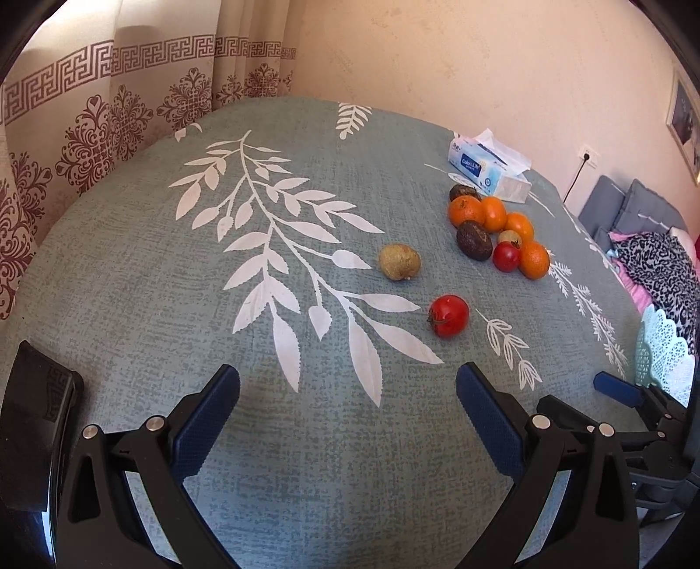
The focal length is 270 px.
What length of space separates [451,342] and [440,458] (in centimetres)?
7.8

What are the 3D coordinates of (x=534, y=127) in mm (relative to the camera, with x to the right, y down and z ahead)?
(893, -770, 871)

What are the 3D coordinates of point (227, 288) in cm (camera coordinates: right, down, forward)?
(-7.6, -0.1, 16.0)

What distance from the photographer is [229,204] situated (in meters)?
0.213

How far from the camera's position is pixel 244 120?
36.4cm

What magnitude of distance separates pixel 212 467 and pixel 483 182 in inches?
17.15

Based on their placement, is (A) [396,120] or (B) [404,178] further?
(A) [396,120]

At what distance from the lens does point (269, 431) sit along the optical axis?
0.109 metres

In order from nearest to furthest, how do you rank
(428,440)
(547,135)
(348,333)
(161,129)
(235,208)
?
(428,440)
(348,333)
(235,208)
(161,129)
(547,135)

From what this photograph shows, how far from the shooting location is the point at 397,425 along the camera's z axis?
0.408 ft

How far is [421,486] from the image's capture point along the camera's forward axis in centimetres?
10.2

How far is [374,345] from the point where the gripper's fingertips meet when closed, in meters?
0.029

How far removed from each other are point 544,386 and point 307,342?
17.6cm

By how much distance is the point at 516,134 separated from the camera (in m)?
0.922

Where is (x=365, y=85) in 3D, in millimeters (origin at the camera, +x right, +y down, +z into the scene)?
(73, -822, 857)

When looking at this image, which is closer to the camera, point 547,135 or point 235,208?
point 235,208

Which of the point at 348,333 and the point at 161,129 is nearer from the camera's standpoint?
the point at 348,333

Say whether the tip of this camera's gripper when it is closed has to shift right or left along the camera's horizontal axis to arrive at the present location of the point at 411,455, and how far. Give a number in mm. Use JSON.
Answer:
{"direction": "right", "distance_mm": 32}

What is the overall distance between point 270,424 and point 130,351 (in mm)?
91

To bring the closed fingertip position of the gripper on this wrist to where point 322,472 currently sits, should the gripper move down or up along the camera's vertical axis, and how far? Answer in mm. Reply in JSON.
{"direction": "down", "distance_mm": 48}

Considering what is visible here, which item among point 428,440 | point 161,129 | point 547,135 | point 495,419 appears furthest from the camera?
point 547,135

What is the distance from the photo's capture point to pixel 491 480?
0.105 meters

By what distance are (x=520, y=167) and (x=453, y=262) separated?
25.6 cm

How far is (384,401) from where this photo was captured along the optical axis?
0.435 feet

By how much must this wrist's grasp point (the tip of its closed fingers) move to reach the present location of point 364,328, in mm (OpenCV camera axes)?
(11, -11, 30)

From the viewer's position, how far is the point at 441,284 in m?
0.202

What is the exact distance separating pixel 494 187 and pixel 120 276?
434 millimetres
